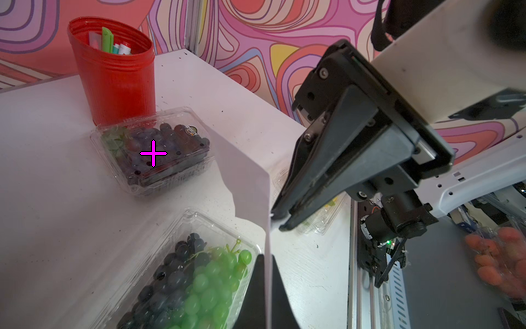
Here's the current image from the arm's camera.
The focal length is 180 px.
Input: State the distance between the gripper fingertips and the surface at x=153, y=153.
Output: 10.4 inches.
